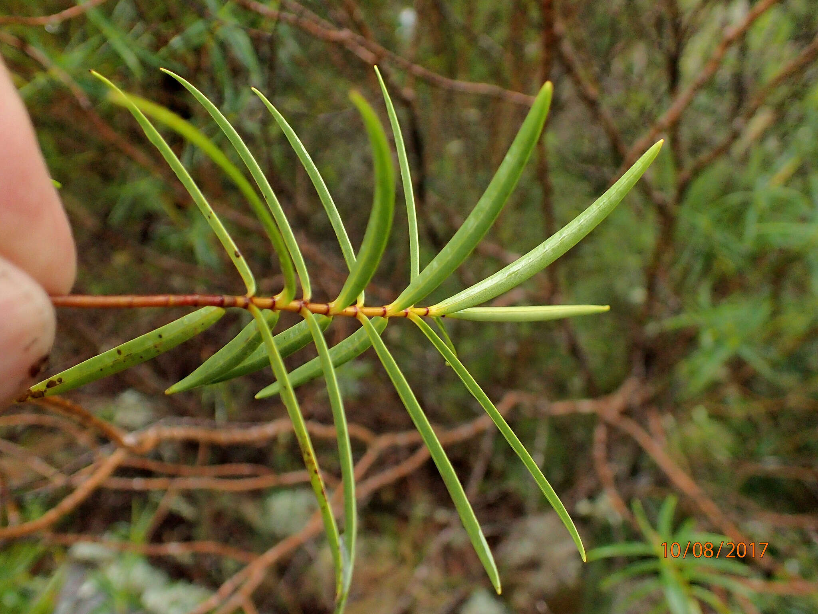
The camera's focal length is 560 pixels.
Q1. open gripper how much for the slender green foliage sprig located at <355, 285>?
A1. Approx. 65 millimeters.

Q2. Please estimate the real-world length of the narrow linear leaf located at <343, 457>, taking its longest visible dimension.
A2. Approx. 34 millimeters.

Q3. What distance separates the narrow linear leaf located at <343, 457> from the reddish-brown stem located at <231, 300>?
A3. Approx. 22 millimeters.

